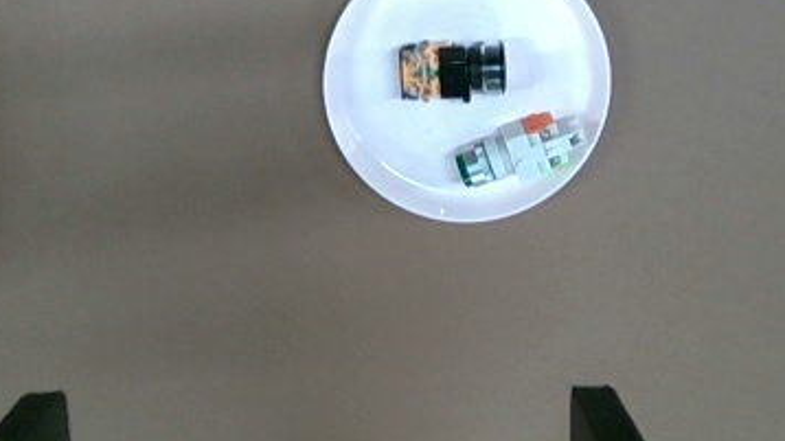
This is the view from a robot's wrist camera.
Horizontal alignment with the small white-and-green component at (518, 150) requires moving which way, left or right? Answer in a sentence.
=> The small white-and-green component at (518, 150) is positioned to the gripper's right.
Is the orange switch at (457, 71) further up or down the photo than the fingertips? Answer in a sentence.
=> In the photo, the orange switch at (457, 71) appears further up.
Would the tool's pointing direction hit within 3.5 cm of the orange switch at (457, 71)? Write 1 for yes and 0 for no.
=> 0
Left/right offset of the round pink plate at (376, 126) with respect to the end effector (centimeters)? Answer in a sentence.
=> The arm's lateral step to align the jaws with the round pink plate at (376, 126) is 1.5 cm to the right.
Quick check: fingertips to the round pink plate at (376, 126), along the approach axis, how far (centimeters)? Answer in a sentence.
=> Along where the gripper points, the separation between its tips and the round pink plate at (376, 126) is 40.9 cm.
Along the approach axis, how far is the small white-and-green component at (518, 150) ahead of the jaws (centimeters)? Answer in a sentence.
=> The along-axis distance from the fingertips to the small white-and-green component at (518, 150) works out to 38.3 cm.
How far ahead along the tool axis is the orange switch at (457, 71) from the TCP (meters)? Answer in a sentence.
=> The fingertips would draw even with the orange switch at (457, 71) after a forward move of 0.378 m.
